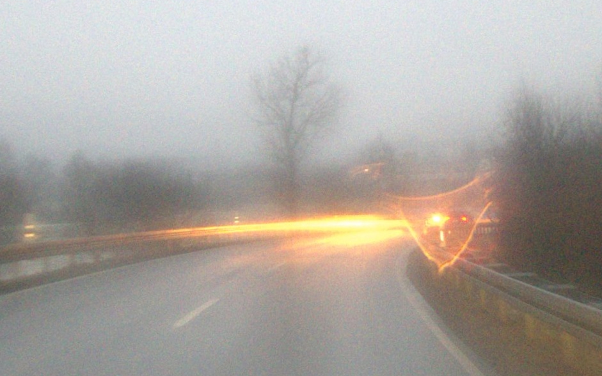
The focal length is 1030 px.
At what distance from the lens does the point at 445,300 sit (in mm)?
18256

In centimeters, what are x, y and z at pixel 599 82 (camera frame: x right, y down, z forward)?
(1182, -396, 4098)

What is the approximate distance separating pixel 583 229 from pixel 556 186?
201 centimetres

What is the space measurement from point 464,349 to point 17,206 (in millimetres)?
11465

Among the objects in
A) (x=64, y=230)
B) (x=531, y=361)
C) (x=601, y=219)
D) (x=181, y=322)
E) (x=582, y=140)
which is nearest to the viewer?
(x=531, y=361)

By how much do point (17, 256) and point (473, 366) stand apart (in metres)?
12.2

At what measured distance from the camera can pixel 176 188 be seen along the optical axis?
204 ft

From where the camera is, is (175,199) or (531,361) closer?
(531,361)

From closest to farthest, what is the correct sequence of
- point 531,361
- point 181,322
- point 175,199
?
point 531,361 → point 181,322 → point 175,199

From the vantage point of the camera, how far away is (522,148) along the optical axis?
3132cm

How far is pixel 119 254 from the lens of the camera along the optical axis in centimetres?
2813

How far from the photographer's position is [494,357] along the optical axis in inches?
451

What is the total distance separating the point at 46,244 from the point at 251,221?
2415 centimetres

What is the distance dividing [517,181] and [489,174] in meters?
2.59

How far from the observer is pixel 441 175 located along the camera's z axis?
20.4m

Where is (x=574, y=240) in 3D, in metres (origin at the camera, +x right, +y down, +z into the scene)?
(6.51, 1.20, 24.58)

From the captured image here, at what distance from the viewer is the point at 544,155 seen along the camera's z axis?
101 ft

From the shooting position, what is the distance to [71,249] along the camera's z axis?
2254 centimetres

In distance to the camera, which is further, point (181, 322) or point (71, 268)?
point (71, 268)

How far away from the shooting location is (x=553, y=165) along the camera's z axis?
2933 cm

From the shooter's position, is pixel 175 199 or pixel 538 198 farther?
pixel 175 199

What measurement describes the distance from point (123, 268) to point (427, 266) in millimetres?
7849

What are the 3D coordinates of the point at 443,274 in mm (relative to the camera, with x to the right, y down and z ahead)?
(2819, 1634, 20386)
